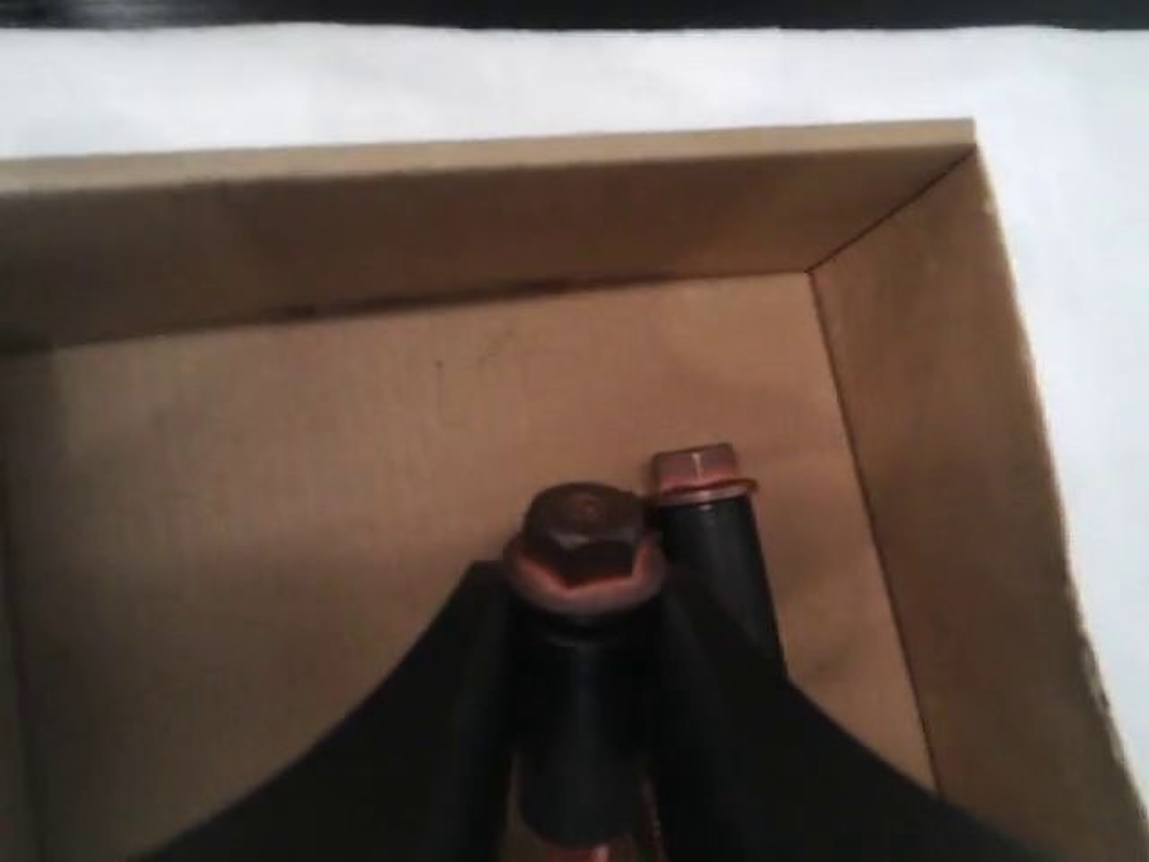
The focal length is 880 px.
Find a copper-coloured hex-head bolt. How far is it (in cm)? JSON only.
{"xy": [584, 555], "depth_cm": 9.7}
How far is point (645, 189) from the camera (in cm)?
12.3
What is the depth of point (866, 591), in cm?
16.5
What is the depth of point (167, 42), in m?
0.154
